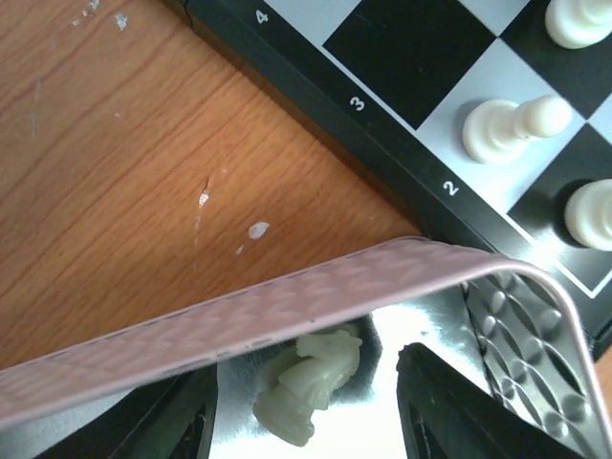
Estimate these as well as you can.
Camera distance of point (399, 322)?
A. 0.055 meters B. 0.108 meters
B. 0.108 meters
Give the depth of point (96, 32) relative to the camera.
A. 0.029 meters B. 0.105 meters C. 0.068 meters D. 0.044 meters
B. 0.105 meters
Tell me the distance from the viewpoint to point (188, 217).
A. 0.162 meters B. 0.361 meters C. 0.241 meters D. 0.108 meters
D. 0.108 meters
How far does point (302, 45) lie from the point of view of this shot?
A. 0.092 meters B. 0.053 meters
A. 0.092 meters
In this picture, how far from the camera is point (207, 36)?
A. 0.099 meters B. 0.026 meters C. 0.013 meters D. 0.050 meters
A. 0.099 meters
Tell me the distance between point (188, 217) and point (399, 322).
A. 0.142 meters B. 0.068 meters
B. 0.068 meters
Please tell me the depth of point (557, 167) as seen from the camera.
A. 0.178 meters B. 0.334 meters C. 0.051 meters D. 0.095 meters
D. 0.095 meters
